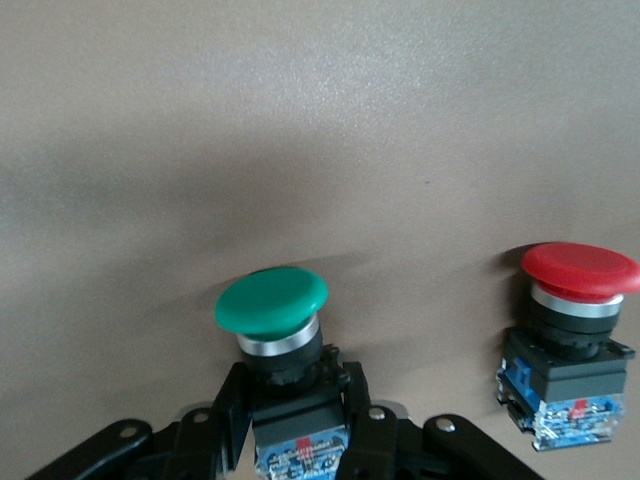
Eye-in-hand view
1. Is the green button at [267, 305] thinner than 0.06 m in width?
yes
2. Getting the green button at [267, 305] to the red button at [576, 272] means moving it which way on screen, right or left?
right
